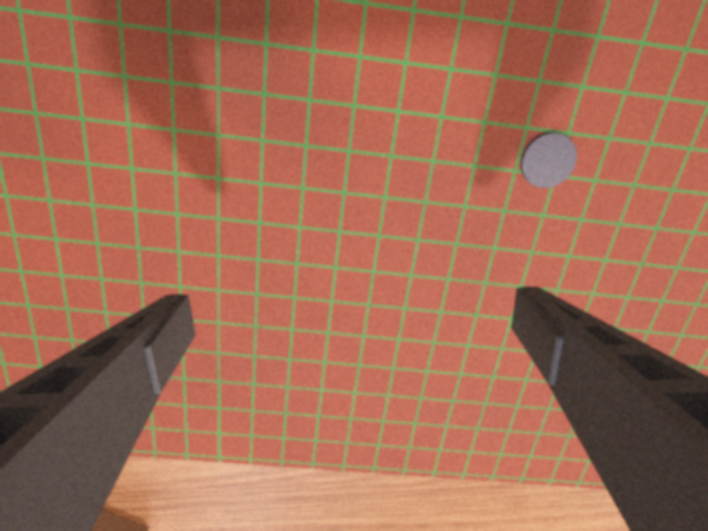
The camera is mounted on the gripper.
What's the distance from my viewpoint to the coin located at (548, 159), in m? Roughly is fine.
0.17 meters
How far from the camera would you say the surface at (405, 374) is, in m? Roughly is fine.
0.21 meters
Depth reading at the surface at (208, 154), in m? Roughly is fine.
0.17 meters
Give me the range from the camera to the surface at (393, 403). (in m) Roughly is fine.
0.22 meters
